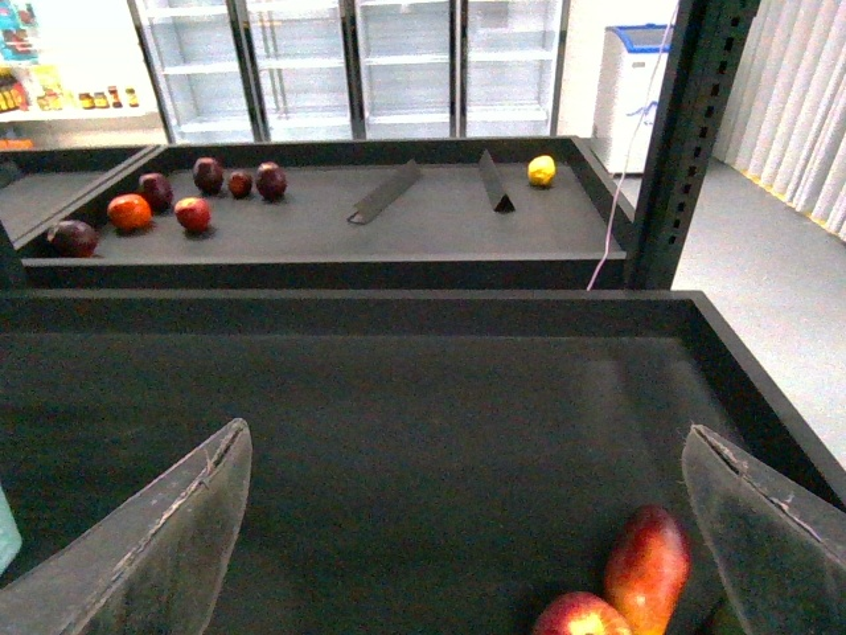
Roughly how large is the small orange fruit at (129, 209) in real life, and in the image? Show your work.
Actual size ≈ 8.0 cm
Edges: (129, 195), (129, 230)
Size in the image = 230 − 195 = 35 px
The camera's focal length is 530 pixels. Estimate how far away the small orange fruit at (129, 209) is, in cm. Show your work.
Distance = focal length × actual size / size in the image = 530 × 8.0 / 35 = 121.1 cm
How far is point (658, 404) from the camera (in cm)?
69.3
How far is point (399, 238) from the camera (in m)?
1.10
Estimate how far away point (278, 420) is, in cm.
67.8
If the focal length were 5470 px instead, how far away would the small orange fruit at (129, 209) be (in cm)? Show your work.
Distance = focal length × actual size / size in the image = 5470 × 8.0 / 35 = 1250.3 cm
